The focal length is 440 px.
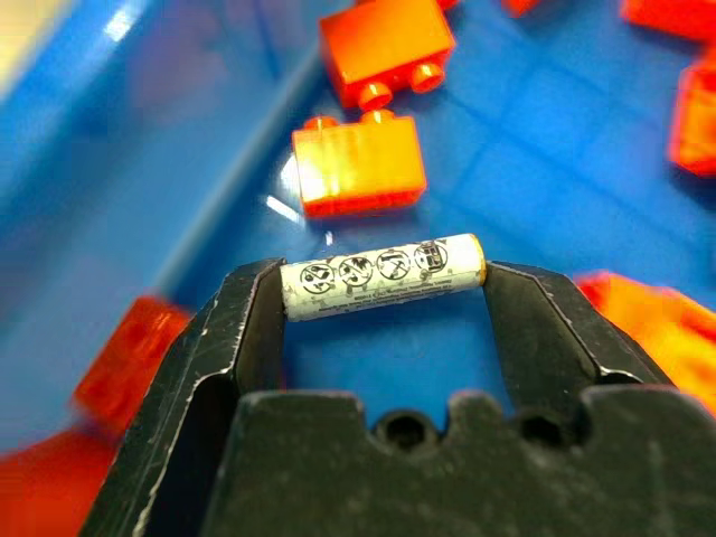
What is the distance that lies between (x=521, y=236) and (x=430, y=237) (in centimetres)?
2.6

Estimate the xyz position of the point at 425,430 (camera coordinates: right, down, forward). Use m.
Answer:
(0.010, 0.021, 0.058)

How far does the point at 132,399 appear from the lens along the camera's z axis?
8.8cm

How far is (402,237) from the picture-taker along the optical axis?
11.8 cm

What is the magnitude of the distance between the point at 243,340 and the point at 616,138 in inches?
4.83

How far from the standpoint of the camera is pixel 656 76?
0.132 meters

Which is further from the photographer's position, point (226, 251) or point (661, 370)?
point (226, 251)

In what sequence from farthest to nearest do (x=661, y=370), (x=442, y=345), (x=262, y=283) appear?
(x=442, y=345) → (x=262, y=283) → (x=661, y=370)

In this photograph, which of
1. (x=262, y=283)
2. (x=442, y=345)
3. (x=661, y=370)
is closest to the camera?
(x=661, y=370)

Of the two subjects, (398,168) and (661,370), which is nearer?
(661,370)

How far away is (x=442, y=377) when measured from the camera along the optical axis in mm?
110

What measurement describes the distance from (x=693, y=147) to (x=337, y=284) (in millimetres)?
102

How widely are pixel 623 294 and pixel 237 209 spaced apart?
9.5 centimetres

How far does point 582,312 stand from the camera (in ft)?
0.240

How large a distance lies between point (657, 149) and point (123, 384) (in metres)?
0.152

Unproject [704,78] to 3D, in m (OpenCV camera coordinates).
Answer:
(0.097, -0.052, 0.120)

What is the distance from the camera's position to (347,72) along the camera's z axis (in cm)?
10.9

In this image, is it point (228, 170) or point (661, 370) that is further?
point (228, 170)

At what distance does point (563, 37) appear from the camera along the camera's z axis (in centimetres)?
13.4

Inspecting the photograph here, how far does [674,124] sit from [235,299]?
0.135 meters

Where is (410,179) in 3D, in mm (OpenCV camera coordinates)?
(14, -21, 106)

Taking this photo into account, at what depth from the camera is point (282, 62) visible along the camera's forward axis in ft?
0.383

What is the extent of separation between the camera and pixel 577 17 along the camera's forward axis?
0.443 ft
